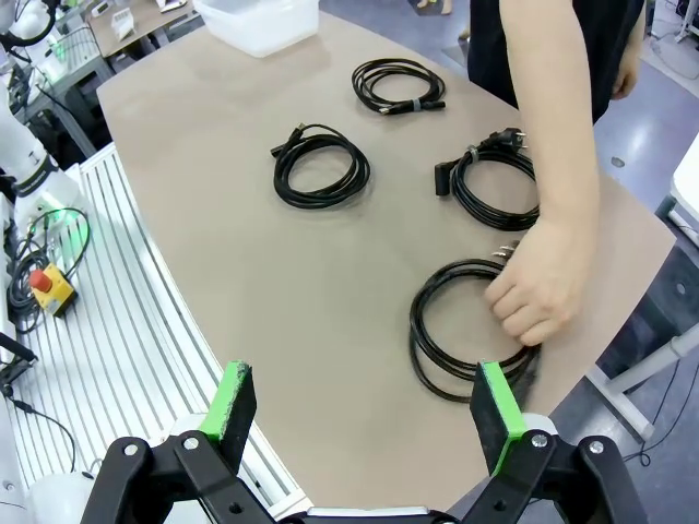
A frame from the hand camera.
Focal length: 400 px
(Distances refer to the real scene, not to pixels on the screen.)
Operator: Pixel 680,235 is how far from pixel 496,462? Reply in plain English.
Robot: Around 204.8 cm.
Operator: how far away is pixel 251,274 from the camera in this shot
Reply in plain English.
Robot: It's about 48.3 cm away.
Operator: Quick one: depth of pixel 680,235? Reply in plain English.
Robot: 141.4 cm.
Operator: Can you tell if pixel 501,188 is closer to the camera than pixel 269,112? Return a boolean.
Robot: True
